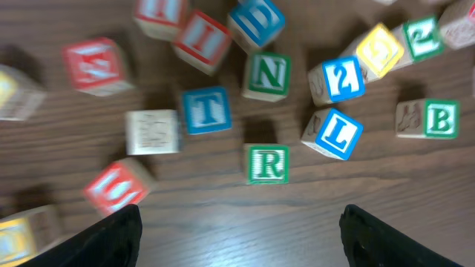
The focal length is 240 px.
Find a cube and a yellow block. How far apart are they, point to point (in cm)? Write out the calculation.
Cube: pixel (427, 119), depth ≈ 18.9 cm
Yellow block: pixel (380, 50), depth ≈ 18.3 cm
Offset across the image ≈ 6.6 cm
Depth offset = 18.9 − 18.3 = 0.6 cm
Total distance = √(offset across the image² + depth offset²) = √(6.6² + 0.6²) = 6.6 cm
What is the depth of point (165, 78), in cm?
19.5
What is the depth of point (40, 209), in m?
0.17
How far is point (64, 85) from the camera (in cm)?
18.6
